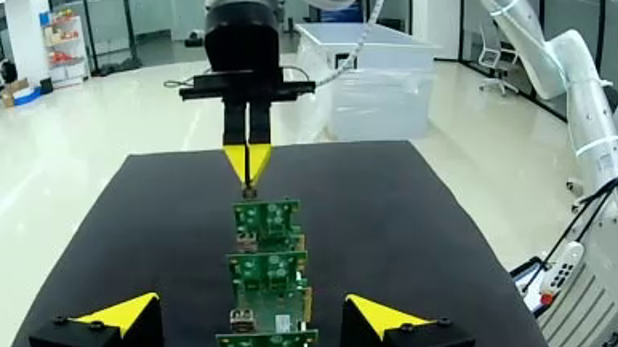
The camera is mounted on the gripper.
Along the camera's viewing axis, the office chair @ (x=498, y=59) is 144.1 inches out.
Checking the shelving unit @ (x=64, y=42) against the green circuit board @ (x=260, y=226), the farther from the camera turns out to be the shelving unit.
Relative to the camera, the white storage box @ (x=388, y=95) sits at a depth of 93.9 inches.
